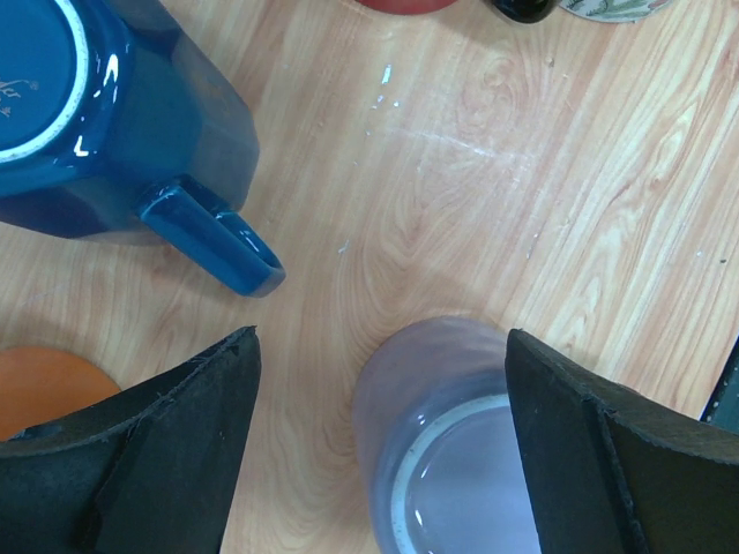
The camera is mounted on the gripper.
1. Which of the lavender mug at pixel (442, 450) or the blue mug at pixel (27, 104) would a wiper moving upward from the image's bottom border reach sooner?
the lavender mug
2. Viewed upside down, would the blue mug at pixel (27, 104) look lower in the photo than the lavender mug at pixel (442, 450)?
yes
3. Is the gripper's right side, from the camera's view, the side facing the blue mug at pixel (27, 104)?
no
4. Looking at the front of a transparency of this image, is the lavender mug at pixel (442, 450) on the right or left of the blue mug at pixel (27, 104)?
right
